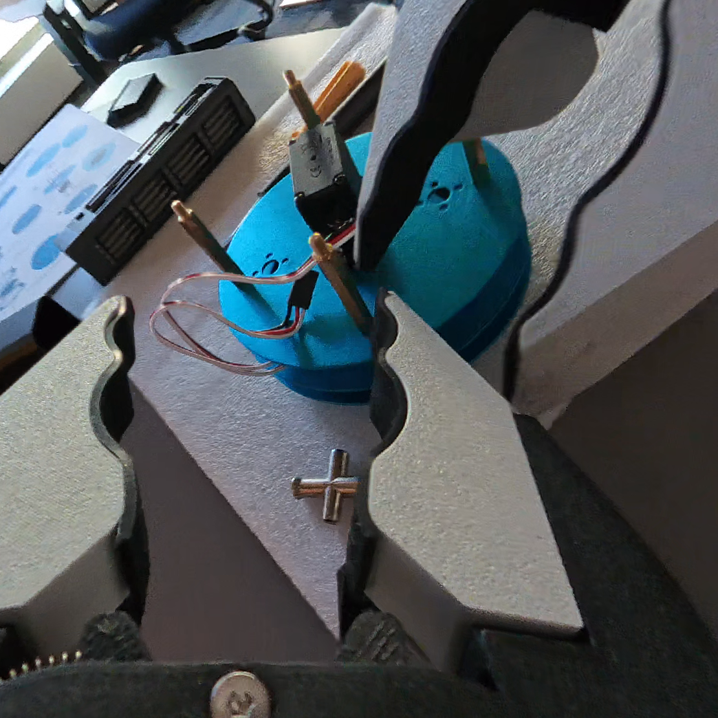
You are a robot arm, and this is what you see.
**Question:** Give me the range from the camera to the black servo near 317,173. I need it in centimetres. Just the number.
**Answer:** 18.1

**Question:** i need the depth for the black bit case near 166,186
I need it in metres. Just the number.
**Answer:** 0.344

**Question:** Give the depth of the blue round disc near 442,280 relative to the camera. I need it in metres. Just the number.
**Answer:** 0.178

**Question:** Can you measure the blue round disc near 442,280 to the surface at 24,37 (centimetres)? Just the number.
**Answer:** 378.4

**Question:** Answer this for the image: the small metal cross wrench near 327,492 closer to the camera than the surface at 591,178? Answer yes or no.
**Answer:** Yes.

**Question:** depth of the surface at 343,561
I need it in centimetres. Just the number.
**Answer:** 18.3

